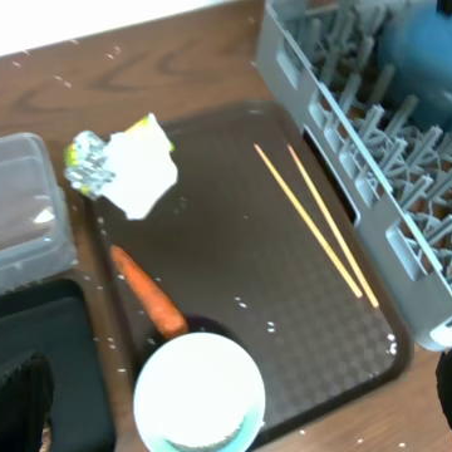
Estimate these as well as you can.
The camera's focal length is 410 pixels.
What is the forward (approach-axis) distance from the jaw tips to the white bowl seen at (200, 357)? -> 23.6 cm.
In which direction and by how much should the end effector translate sideways to align with the small orange carrot seen at (166, 318)? -> Left: 8.3 cm.
Left or right: where is the white bowl seen at (200, 357) relative to the jaws? -> Left.
Question for the scene: gripper goes 57 cm ahead in its facing direction — is the dark brown serving tray seen at (222, 242) still beyond it? -> No.
